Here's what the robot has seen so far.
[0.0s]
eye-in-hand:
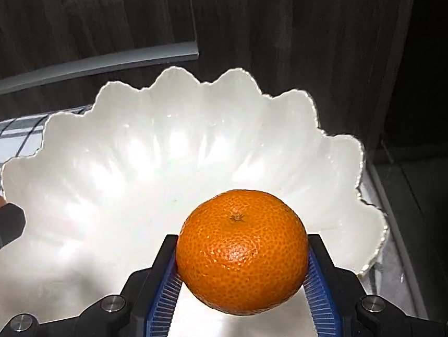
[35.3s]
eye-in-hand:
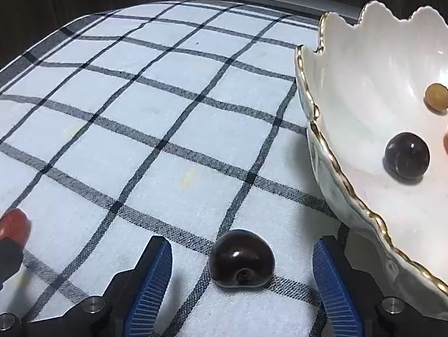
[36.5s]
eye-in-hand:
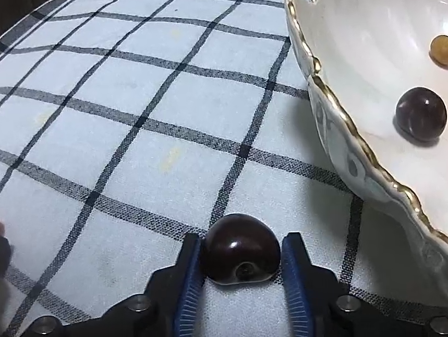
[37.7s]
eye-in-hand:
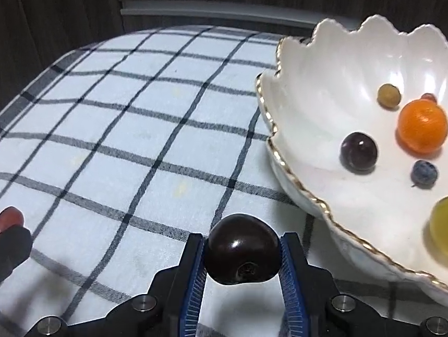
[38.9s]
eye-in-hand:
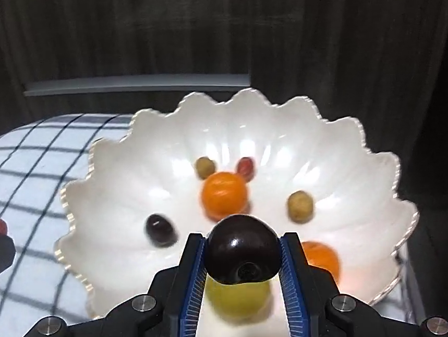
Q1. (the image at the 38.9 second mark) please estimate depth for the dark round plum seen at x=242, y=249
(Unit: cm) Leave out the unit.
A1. 10.7

